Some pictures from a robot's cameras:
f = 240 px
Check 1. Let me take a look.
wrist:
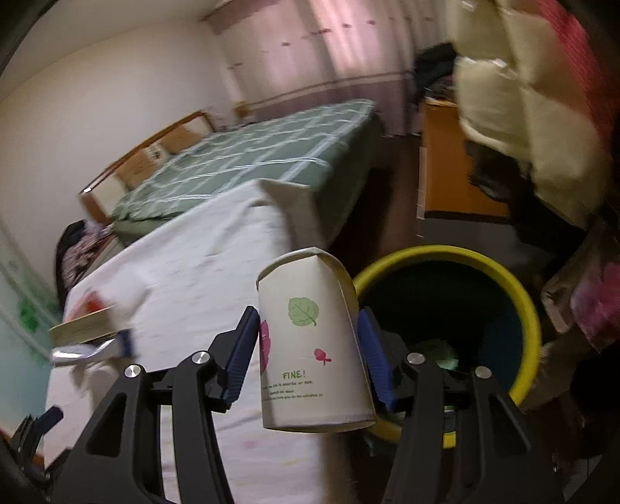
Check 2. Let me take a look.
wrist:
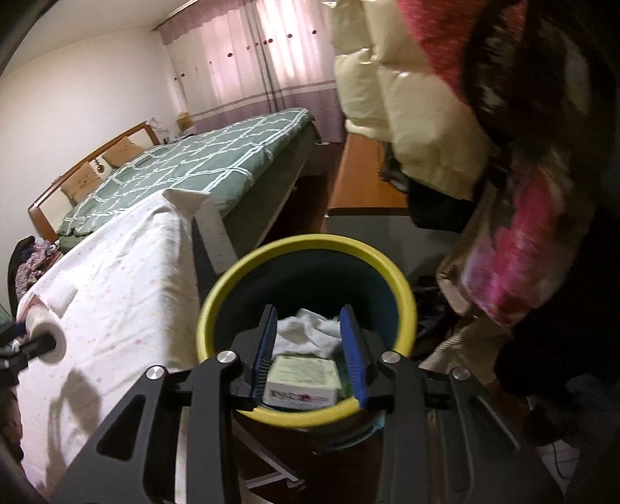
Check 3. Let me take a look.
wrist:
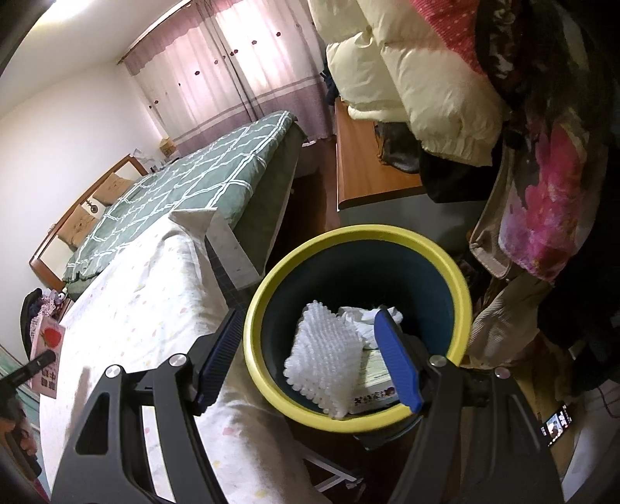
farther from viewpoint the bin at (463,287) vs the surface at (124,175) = surface at (124,175)
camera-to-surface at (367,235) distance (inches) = 11.3
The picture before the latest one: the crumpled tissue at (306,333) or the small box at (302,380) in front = small box
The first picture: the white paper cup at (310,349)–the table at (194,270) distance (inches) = 10.7
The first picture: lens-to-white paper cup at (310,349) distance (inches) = 3.7
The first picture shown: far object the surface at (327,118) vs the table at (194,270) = surface at (327,118)
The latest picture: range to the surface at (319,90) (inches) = 85.9
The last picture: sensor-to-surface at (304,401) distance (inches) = 7.3
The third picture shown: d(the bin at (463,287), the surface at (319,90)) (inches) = 106.6
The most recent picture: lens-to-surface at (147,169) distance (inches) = 101.9
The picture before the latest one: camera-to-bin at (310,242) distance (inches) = 12.3
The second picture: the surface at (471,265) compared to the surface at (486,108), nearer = surface at (486,108)
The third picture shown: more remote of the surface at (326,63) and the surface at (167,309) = surface at (326,63)
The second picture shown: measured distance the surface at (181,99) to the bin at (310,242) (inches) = 144.1
